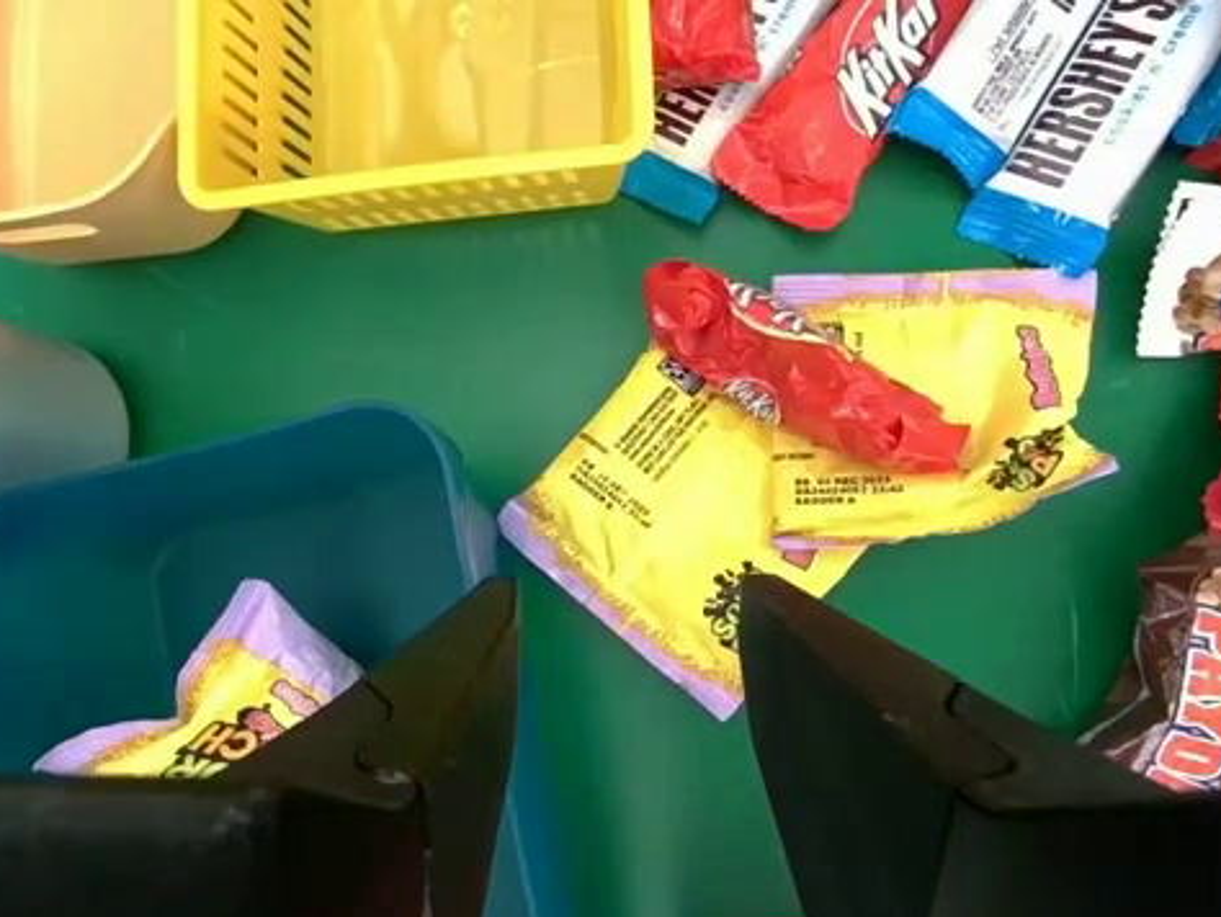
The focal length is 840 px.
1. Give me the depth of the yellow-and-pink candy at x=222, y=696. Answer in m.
0.20m.
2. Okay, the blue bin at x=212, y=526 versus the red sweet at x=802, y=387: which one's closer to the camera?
The red sweet.
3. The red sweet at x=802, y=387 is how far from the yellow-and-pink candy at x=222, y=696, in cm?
16cm.
